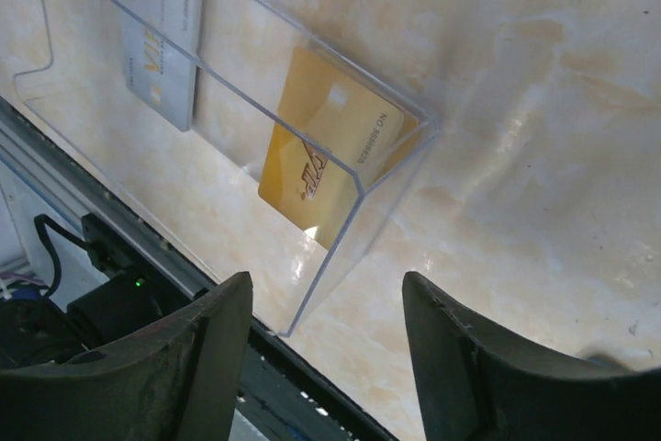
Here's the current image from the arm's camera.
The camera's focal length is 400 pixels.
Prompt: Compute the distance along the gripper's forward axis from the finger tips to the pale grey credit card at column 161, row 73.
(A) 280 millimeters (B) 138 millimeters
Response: B

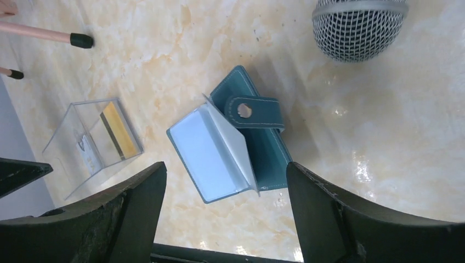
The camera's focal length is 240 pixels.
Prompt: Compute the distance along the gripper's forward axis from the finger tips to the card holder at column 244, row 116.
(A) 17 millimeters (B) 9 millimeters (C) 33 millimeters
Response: C

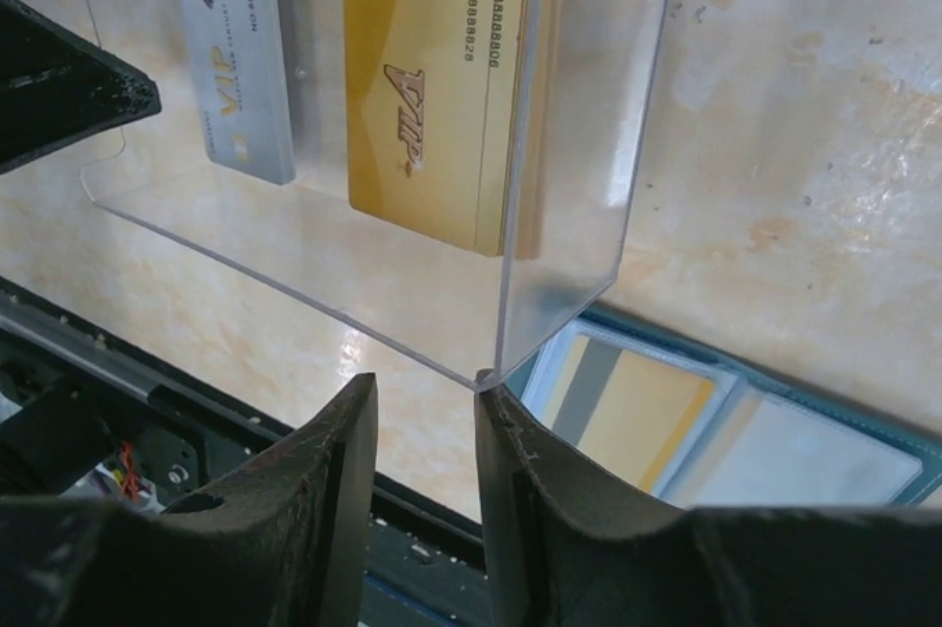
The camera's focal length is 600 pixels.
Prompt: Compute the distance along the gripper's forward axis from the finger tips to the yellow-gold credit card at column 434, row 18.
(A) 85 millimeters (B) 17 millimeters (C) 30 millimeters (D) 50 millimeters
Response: A

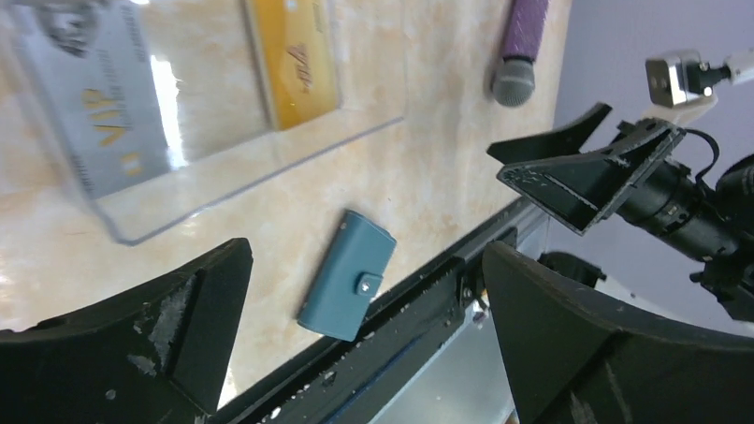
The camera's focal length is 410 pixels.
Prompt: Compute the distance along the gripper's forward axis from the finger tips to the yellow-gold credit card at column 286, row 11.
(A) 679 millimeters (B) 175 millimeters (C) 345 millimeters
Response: B

